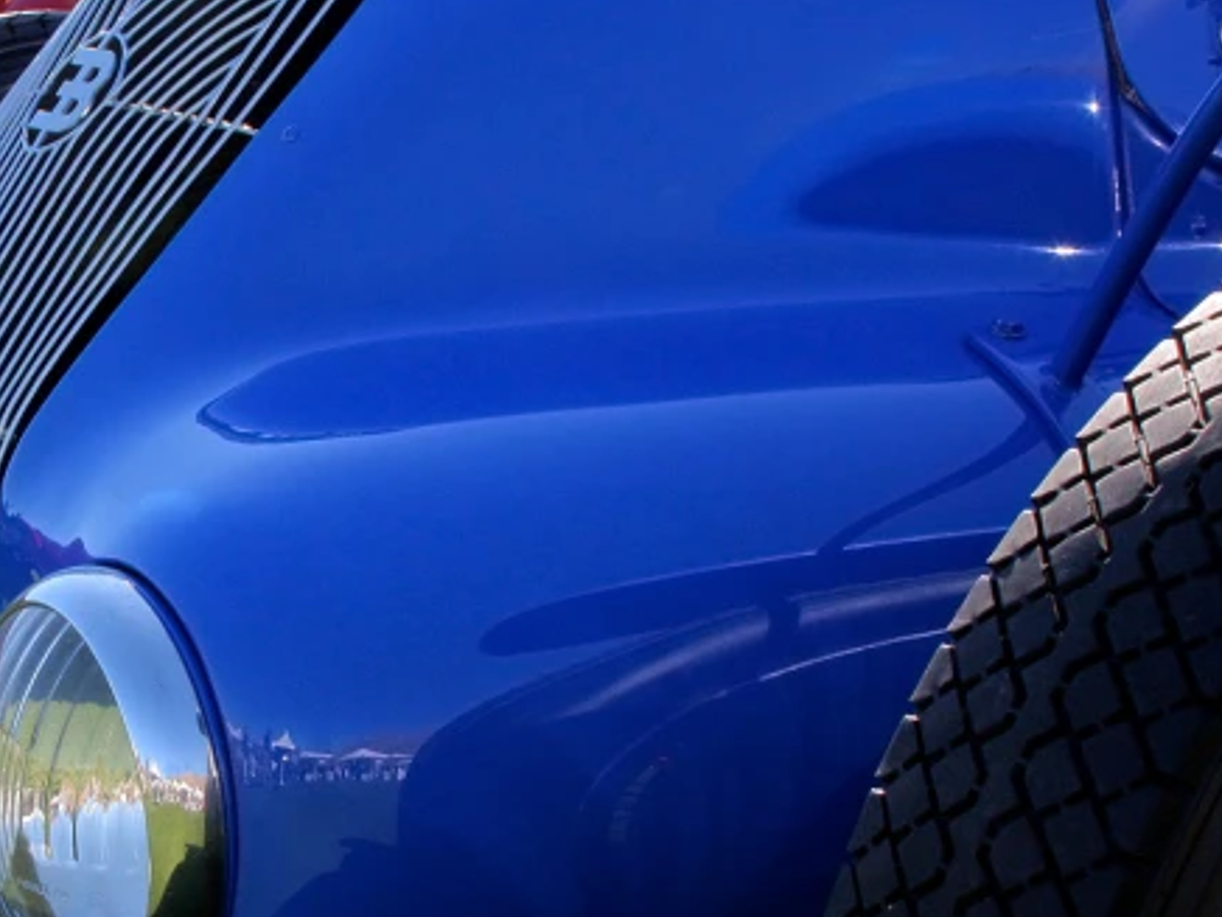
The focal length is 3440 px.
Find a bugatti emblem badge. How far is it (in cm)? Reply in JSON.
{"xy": [74, 91], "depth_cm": 228.2}
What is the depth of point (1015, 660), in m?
1.694
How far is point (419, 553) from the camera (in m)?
1.861
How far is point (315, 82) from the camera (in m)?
2.103
